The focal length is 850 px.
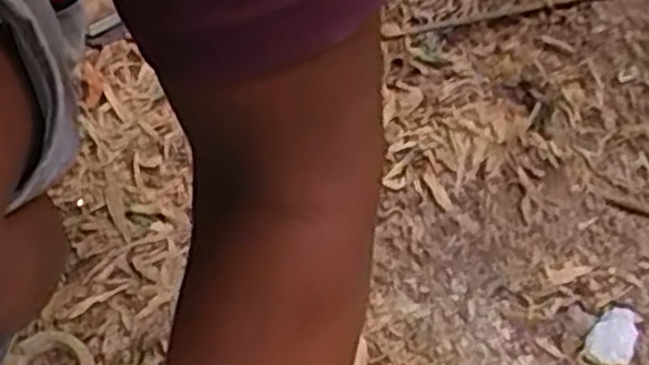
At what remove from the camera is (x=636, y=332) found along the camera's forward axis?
644 mm

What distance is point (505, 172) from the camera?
2.310 feet

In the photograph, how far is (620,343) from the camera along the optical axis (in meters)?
0.634

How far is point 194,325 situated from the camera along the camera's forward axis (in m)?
0.330

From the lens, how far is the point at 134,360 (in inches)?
23.45

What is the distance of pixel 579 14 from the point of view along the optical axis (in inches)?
30.83

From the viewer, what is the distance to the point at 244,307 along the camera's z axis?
1.012 ft

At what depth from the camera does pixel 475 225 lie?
68.9cm

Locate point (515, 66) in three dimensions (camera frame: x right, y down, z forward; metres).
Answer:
(0.157, -0.096, 0.751)

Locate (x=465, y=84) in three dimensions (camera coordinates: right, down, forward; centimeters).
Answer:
(11.5, -8.0, 74.5)

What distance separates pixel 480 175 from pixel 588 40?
170 mm

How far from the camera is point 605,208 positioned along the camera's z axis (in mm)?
708

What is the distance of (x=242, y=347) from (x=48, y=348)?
13.30 inches

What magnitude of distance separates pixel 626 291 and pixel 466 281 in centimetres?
12.0

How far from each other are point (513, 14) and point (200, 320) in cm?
53.9

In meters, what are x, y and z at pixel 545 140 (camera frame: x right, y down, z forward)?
(0.173, -0.032, 0.711)
